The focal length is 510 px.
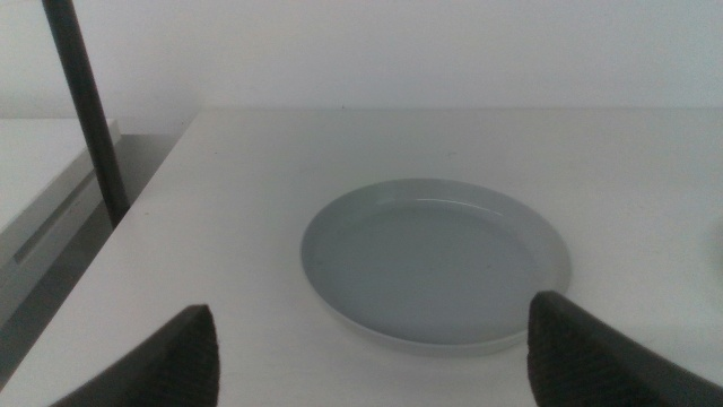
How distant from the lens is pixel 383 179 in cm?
49.3

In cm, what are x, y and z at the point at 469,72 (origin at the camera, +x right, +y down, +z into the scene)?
(12.9, -15.5, 60.9)

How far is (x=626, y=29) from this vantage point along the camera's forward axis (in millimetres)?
575

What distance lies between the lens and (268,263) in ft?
1.25

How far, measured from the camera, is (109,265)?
1.255ft

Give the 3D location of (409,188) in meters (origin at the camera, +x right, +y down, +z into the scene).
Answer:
(0.042, -0.013, 0.444)

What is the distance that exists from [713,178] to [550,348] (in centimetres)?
48.3

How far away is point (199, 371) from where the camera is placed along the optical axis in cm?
10.6

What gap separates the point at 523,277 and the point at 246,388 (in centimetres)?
20.0

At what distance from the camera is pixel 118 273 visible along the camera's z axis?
0.38m

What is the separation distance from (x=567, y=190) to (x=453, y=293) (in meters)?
0.19

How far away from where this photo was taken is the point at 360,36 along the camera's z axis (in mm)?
589

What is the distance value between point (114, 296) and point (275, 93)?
0.35m

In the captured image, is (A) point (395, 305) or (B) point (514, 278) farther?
(B) point (514, 278)

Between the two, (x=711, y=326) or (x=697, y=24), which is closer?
(x=711, y=326)

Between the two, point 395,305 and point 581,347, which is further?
point 395,305

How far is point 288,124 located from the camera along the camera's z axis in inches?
23.89

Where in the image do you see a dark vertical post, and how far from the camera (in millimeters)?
(87,107), 390 millimeters
